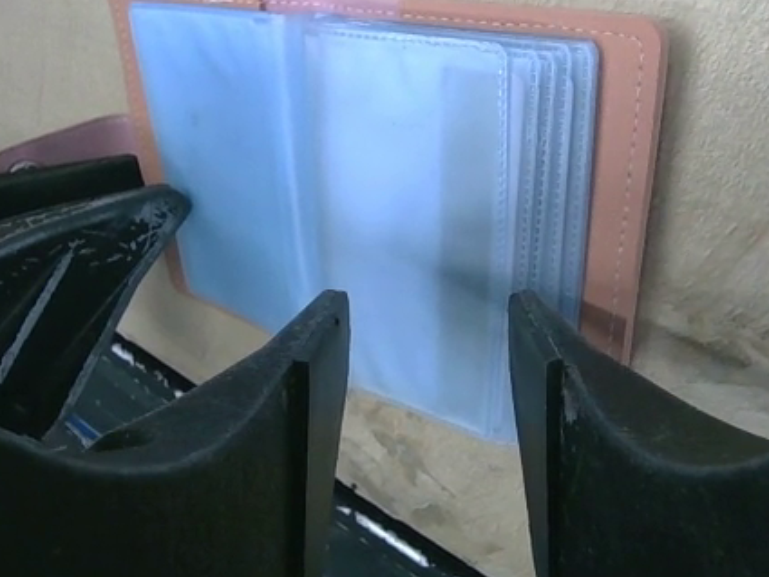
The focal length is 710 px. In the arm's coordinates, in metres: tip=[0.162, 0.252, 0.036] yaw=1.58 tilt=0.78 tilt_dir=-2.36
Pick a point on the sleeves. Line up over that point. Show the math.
Sleeves: pixel (404, 185)
Going straight down, the gripper lands at: (465, 281)
Offset right in the picture ≈ -0.016 m
Offset up in the picture ≈ 0.020 m
Picture right, in the arm's axes = (cos(yaw), sin(yaw)) = (cos(1.58), sin(1.58)) = (-0.009, 1.000)
Picture up, in the arm's axes = (-sin(yaw), cos(yaw)) = (-1.000, -0.009)
Move = offset right × picture right + offset up × picture up = -0.016 × (-0.009, 1.000) + 0.020 × (-1.000, -0.009) = (-0.020, -0.016) m
Goal = tip + move = (0.162, 0.252) + (-0.020, -0.016) = (0.142, 0.236) m
Length of the move = √((-0.020)² + (-0.016)²) = 0.026 m
Lined up before the move (within 0.02 m)? 0.026 ≥ 0.02, so no
